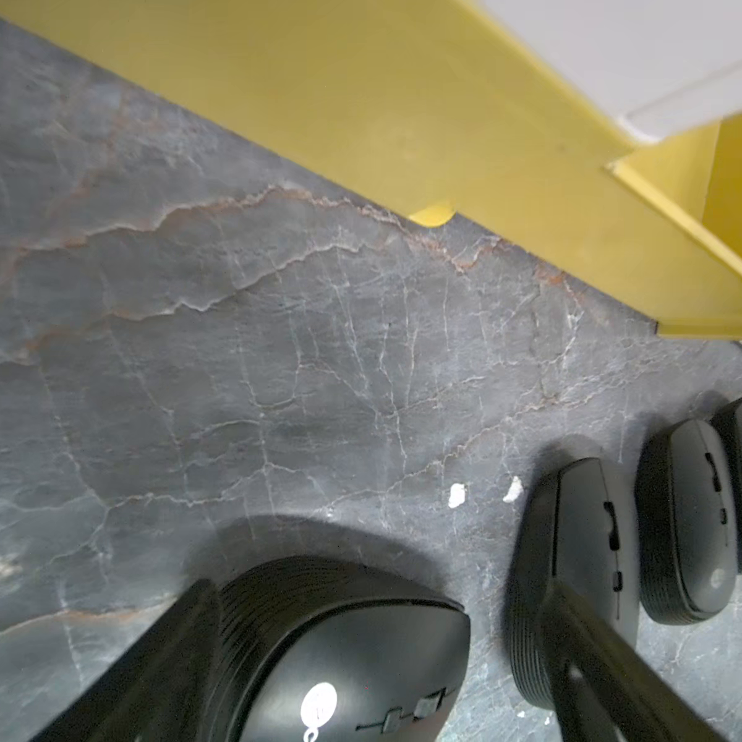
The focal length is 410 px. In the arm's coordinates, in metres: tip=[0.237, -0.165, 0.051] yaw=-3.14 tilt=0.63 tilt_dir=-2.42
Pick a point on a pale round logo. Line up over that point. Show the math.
Pale round logo: pixel (319, 707)
Going straight down, the gripper lands at: (313, 529)
Error right in the picture: about -0.011 m
Error up in the picture: about -0.027 m
Picture right, in the arm's axes = (cos(yaw), sin(yaw)) = (cos(-3.14), sin(-3.14)) = (-1.000, -0.002)
Picture up, in the arm's axes = (-sin(yaw), cos(yaw)) = (0.002, -1.000)
Move = error right * picture right + error up * picture up = -0.011 * (-1.000, -0.002) + (-0.027) * (0.002, -1.000) = (0.011, 0.027) m
Goal = tip + move = (0.237, -0.165) + (0.011, 0.027) = (0.248, -0.138) m
Length of the move = sqrt(0.011^2 + 0.027^2) = 0.029 m
Lined up before moving (within 0.02 m)? 0.029 >= 0.02, so no
